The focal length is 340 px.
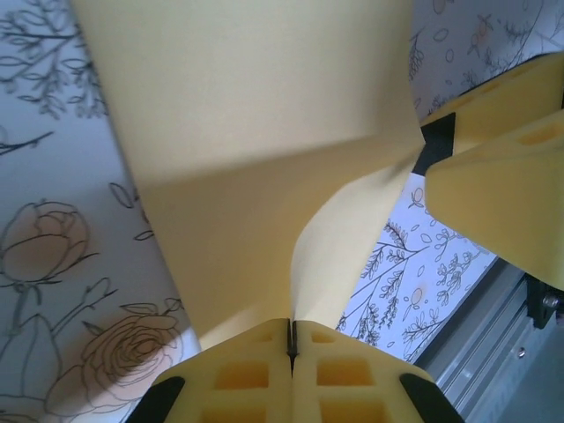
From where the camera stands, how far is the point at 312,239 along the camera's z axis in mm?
123

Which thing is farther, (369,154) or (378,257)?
(378,257)

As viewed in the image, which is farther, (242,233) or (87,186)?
(242,233)

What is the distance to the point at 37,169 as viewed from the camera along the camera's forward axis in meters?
0.07

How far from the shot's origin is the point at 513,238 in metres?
0.08

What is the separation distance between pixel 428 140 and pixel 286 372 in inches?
4.35

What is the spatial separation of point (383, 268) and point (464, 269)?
83 mm

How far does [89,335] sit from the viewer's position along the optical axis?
0.09 m

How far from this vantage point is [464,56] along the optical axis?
0.16m

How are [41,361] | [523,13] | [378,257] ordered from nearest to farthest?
[41,361] → [378,257] → [523,13]

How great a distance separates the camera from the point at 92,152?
0.08 meters

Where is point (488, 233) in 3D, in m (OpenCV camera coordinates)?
(0.052, 0.006, 0.088)

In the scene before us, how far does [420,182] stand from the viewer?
16.0 cm

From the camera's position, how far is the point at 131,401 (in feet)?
0.31

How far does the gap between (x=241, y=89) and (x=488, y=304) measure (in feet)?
0.81

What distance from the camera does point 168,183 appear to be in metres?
0.09

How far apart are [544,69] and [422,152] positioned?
0.05m

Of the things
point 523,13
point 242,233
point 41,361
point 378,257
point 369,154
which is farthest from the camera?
point 523,13

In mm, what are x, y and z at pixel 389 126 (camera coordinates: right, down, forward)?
(41, -33, 133)

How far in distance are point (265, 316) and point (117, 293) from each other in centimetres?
5.0

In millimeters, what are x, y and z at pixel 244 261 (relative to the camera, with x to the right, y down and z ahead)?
(-13, 16, 109)

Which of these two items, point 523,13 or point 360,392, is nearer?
point 360,392

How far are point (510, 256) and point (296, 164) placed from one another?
2.61 inches
